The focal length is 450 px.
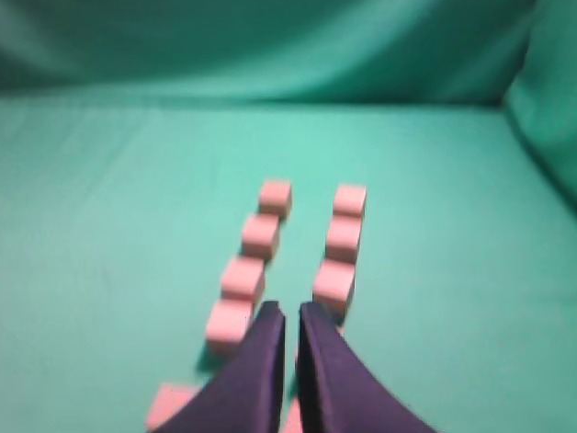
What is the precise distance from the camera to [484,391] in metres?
0.320

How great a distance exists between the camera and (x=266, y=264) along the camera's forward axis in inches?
16.49

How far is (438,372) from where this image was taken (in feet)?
1.086

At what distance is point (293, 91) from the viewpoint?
685 mm

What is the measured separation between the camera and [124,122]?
648 mm

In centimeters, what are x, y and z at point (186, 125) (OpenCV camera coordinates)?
(-14.3, -12.8, 63.1)

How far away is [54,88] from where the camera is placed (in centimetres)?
75.2

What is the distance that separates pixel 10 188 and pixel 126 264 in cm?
21.8

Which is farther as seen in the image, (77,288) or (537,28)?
(537,28)

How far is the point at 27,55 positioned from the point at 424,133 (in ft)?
2.078

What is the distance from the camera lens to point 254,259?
0.422 m

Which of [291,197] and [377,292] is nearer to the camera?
[377,292]

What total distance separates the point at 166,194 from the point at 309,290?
0.697 feet

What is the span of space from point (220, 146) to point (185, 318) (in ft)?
0.900

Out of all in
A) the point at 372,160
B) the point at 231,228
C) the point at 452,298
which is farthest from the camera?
the point at 372,160

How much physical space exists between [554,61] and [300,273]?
0.383m

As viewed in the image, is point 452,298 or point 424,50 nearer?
point 452,298

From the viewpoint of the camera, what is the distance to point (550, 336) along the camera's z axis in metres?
0.349

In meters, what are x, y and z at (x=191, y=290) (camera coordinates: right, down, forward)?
(-0.084, 0.064, 0.394)

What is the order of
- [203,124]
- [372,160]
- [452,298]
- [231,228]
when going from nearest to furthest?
1. [452,298]
2. [231,228]
3. [372,160]
4. [203,124]

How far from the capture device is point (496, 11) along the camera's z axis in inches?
23.26

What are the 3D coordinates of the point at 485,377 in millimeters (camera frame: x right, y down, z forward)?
(141, 114, 328)

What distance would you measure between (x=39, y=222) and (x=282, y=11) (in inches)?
16.72
